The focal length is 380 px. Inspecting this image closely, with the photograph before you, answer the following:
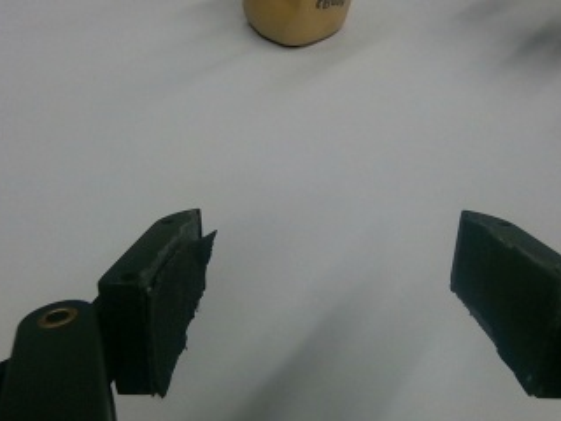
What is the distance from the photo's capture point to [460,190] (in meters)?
0.217

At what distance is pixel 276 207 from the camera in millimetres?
199

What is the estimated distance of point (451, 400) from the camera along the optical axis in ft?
0.490

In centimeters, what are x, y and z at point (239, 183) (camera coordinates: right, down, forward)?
(-2.2, -1.5, 20.7)

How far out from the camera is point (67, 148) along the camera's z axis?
0.694 ft

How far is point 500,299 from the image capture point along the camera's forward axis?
0.264 feet

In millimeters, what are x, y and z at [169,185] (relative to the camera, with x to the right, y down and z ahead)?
(-58, -13, 202)

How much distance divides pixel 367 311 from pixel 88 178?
0.508ft

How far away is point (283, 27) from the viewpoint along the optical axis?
0.270 m

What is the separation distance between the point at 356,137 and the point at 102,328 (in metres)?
0.196

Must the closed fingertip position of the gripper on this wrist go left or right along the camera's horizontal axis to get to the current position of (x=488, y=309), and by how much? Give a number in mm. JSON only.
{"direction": "right", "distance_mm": 33}

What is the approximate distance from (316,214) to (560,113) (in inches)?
8.39

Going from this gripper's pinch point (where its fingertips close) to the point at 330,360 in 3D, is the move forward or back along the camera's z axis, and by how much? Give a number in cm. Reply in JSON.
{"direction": "forward", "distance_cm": 4.3}

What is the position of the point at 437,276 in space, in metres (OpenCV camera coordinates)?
(0.077, 0.032, 0.183)

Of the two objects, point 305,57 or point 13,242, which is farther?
point 305,57

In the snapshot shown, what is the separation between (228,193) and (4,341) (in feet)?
0.367

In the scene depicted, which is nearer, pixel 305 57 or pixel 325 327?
pixel 325 327

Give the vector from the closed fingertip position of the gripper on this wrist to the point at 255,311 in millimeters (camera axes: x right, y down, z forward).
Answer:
(-25, 36, 53)

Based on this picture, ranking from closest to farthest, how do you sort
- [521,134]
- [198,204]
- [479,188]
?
[198,204] < [479,188] < [521,134]

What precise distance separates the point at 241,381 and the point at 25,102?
20.4 centimetres

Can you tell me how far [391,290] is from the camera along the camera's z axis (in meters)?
0.177

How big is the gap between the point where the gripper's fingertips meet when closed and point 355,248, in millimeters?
80

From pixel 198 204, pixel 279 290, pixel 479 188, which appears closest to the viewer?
pixel 279 290

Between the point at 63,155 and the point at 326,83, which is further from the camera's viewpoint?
the point at 326,83

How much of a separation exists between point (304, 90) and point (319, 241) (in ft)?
0.389

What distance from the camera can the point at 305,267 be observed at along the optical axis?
180 millimetres

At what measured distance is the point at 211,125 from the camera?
0.758 feet
